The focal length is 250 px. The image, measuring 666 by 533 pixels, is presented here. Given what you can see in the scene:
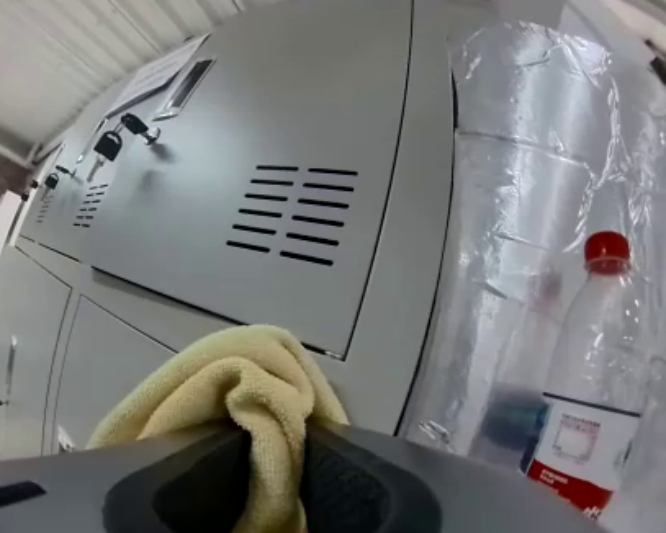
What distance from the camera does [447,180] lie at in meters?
0.13

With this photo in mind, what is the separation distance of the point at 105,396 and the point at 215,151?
21.5cm

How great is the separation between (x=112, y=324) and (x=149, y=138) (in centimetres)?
18.3

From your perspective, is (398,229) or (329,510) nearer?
(329,510)

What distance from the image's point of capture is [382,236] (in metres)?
0.13

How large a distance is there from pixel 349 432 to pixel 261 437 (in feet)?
0.11

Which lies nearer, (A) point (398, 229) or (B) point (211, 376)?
(B) point (211, 376)

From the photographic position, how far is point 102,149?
152 mm

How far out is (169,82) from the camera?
0.892 feet

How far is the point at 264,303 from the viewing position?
0.12 metres

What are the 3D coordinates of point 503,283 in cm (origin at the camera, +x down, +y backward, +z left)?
(1.0, -18.1, -13.2)

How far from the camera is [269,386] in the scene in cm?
8.8

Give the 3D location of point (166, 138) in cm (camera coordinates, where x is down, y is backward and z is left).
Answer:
(-13.0, -19.3, 15.3)

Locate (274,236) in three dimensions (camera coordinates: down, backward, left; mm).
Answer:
(-18, -137, 33)

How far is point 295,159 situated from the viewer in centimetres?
15.3

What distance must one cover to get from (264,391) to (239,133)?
0.590 ft

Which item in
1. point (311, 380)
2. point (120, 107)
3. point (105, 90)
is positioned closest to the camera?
point (311, 380)

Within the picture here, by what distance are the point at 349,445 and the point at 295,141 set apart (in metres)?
0.17

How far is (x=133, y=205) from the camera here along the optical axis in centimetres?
17.3

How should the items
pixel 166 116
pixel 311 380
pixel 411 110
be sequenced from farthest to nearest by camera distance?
pixel 166 116
pixel 411 110
pixel 311 380

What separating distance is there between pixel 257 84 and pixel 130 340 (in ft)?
0.78

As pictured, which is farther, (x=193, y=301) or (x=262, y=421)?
(x=193, y=301)

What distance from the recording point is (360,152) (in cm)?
14.6
